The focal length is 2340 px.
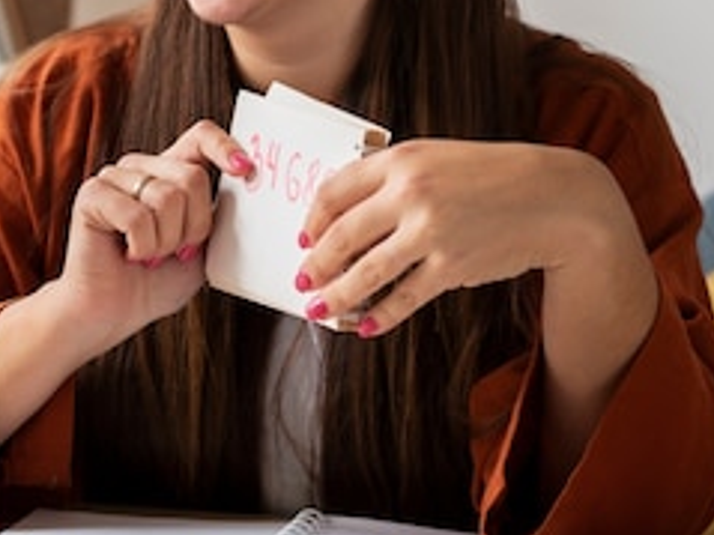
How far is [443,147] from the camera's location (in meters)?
1.31

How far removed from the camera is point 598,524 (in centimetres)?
142

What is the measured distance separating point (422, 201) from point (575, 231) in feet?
0.40

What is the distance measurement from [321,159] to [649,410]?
28cm

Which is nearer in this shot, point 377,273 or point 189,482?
point 377,273

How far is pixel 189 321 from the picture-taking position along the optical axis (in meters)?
1.64

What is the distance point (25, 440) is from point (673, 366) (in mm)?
446

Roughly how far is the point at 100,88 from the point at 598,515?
57 centimetres

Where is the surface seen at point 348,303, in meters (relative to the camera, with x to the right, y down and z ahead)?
(-0.01, 0.02, 1.31)

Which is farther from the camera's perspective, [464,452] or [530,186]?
[464,452]

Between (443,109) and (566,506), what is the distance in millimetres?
385

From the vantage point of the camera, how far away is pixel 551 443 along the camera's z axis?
4.98 feet

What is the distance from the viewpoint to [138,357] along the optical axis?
1.67 m

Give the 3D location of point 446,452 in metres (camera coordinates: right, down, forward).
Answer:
(0.06, 0.13, 1.63)

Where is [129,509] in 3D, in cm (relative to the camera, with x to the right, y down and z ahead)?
(-15, 16, 160)

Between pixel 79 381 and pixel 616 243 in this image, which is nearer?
pixel 616 243

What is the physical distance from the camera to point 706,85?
3107 mm

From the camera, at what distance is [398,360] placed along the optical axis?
1.62 metres

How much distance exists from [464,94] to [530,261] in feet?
1.16

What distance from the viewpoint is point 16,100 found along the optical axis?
1775 millimetres

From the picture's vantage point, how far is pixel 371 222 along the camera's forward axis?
1293 mm
